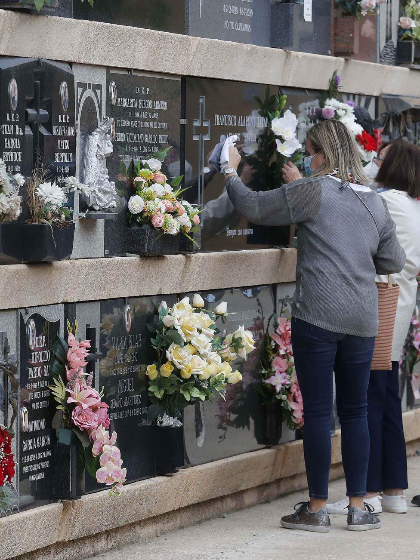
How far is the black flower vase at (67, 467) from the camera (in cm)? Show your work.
Endpoints: (68, 429), (67, 499)
Real size ≈ 26.2 cm
Size in the image = √((68 − 67)² + (499 − 429)²) = 70 px
Focal length ≈ 2530 px
Distance = focal length × real size / size in the image = 2530 × 26.2 / 70 = 946.9 cm
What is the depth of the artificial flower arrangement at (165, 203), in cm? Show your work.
Endpoints: (152, 153), (197, 244)
Real size ≈ 40.9 cm
Size in the image = √((197 − 152)² + (244 − 153)²) = 102 px
Distance = focal length × real size / size in the image = 2530 × 40.9 / 102 = 1014.5 cm
